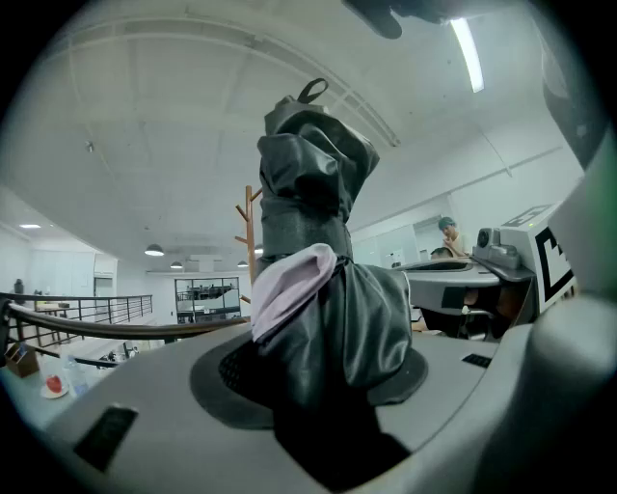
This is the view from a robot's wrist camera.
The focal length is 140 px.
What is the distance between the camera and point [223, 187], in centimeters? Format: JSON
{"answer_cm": 295.7}
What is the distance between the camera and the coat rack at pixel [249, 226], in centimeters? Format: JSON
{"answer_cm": 63.4}
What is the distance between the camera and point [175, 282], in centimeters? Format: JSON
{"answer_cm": 509.9}
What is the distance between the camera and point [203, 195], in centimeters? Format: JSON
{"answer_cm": 300.6}
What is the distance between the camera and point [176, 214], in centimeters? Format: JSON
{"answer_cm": 324.6}
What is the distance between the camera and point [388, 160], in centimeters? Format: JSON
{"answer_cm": 241.2}
